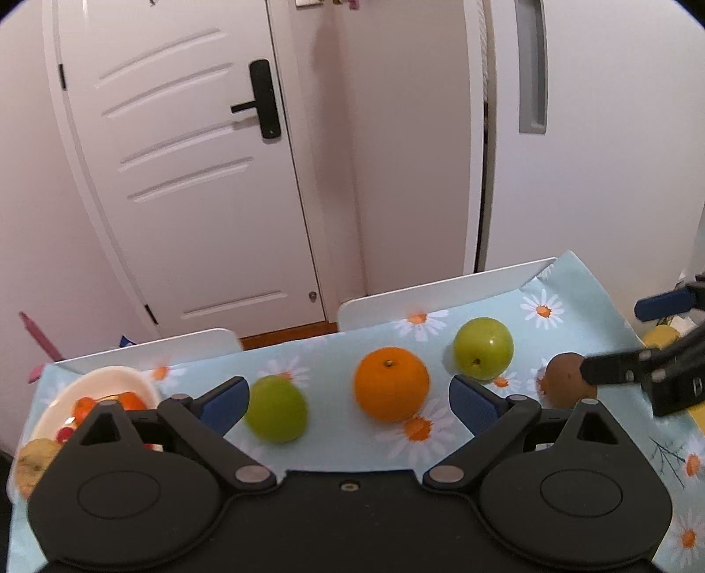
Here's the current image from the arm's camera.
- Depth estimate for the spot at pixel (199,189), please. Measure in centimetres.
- roughly 100.6 centimetres
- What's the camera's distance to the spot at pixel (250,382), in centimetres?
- roughly 29.9 centimetres
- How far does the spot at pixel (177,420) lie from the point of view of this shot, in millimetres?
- roughly 79 millimetres
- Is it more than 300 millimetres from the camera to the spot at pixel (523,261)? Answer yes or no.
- yes
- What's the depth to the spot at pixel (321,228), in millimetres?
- roughly 1198 millimetres
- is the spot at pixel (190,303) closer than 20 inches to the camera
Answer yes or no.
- no
